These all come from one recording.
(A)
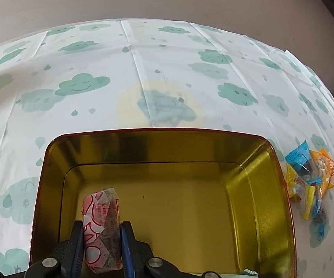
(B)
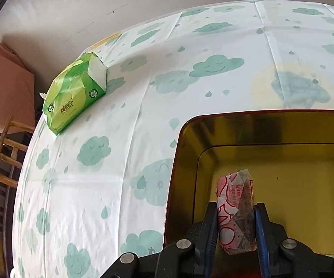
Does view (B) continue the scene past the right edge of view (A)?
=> no
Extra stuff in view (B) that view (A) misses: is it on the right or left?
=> left
